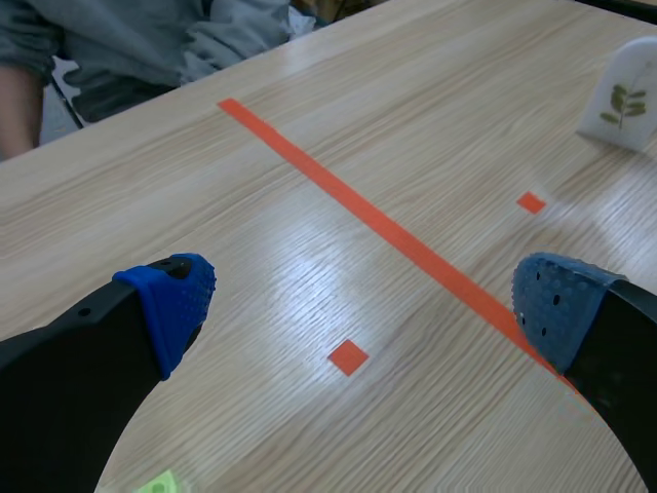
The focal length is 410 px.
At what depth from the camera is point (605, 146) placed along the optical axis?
39.4 centimetres

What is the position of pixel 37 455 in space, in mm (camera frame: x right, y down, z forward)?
(-48, 32, 65)

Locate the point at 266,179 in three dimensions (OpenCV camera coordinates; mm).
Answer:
(-62, -71, 380)

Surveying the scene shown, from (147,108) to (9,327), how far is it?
0.28 m

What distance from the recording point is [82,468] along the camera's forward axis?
7.3 centimetres

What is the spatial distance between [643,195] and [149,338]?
41.6 centimetres

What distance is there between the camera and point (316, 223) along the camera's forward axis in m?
0.34

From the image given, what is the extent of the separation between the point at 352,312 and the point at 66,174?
0.32 meters

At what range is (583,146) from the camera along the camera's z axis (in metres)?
0.40

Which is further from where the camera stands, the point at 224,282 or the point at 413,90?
the point at 413,90

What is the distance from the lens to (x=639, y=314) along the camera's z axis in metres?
0.07

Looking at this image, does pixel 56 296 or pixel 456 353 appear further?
pixel 56 296

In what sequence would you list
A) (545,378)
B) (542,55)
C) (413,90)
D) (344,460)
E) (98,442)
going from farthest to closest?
(542,55), (413,90), (545,378), (344,460), (98,442)

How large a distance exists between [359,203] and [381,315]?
0.11 m

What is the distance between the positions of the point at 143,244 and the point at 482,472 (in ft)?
0.98

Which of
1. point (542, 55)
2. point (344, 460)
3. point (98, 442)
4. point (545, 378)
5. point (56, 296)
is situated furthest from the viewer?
point (542, 55)

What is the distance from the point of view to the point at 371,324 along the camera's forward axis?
0.28m

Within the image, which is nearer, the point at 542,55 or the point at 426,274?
the point at 426,274

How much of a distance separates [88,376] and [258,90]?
0.46 meters

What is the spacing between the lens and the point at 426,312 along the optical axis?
0.29 meters

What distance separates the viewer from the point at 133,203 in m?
0.36

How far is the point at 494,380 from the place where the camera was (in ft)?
0.84

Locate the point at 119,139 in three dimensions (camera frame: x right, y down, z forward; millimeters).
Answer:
(-226, -123, 426)
